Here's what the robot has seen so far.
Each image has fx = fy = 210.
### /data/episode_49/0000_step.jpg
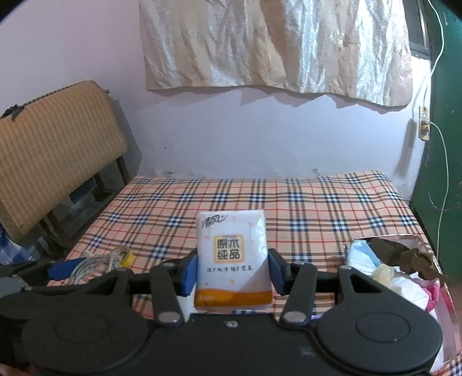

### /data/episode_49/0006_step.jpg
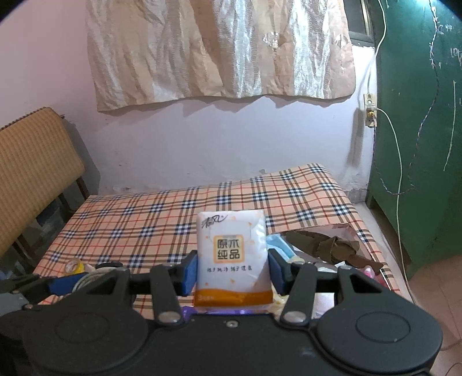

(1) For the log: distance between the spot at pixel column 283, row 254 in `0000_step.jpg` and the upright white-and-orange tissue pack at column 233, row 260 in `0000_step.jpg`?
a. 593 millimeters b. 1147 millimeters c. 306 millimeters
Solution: c
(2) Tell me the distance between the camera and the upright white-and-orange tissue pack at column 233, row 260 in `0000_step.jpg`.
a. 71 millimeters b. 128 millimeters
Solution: b
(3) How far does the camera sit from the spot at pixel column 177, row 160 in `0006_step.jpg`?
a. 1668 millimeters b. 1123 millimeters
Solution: b
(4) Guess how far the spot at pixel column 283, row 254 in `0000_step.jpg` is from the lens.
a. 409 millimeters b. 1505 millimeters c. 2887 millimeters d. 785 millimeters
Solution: a
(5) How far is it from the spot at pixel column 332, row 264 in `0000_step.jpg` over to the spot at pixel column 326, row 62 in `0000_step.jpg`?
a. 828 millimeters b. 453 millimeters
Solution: a
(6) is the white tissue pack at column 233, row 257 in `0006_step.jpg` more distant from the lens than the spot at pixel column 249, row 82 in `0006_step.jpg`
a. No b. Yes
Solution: a
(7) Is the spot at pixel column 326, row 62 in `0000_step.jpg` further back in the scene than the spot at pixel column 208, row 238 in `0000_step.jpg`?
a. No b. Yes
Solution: b
